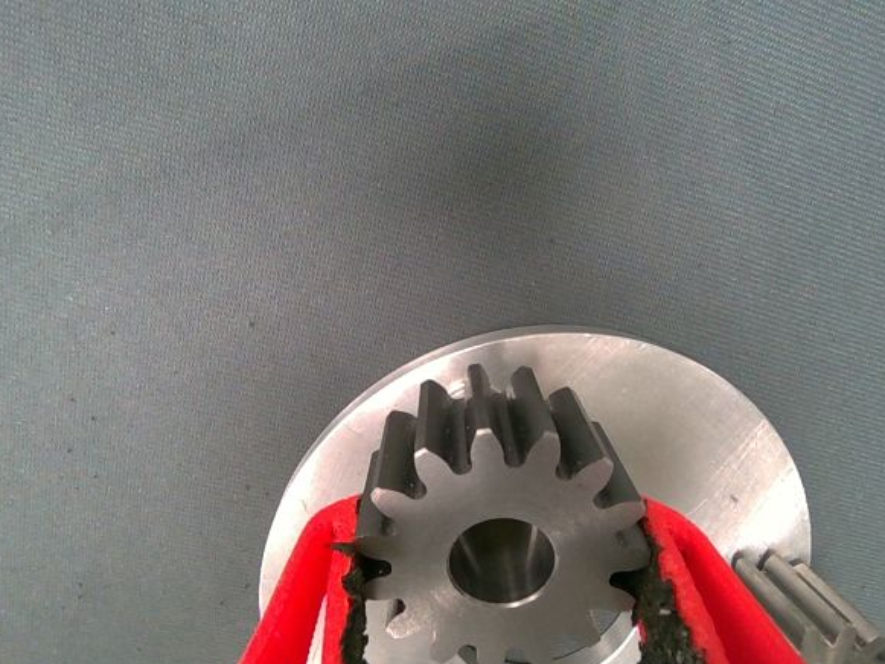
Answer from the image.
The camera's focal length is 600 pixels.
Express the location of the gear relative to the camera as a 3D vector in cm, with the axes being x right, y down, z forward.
(0.8, 1.8, 8.0)

